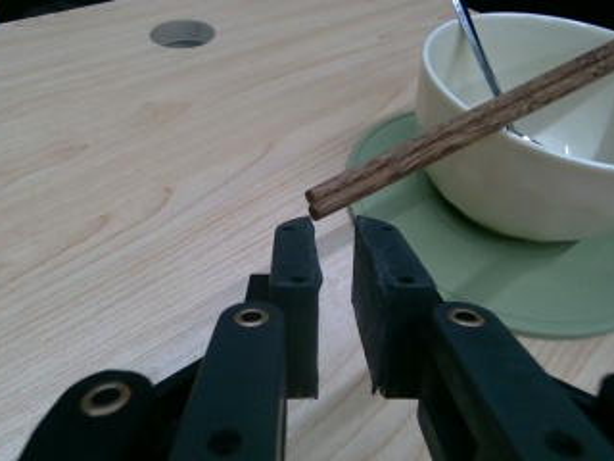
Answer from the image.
- Need the closer of the surface at (256,39) and the surface at (342,225) to the camera.
= surface at (342,225)
- Need the closer of the surface at (495,106) and the surface at (478,279) to the camera.
= surface at (495,106)
- Need the closer of the surface at (60,367) and the surface at (121,281) to the camera.
= surface at (60,367)
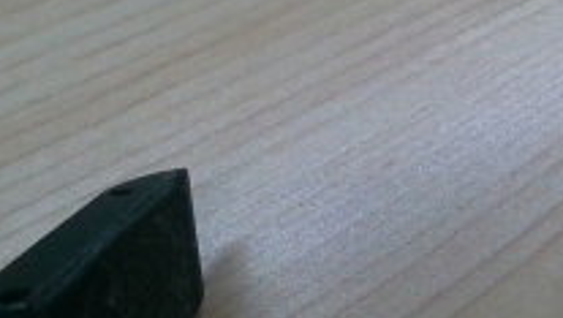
- Need the closer of the surface at (382,275) and the surface at (257,110) to the camera.
= surface at (382,275)
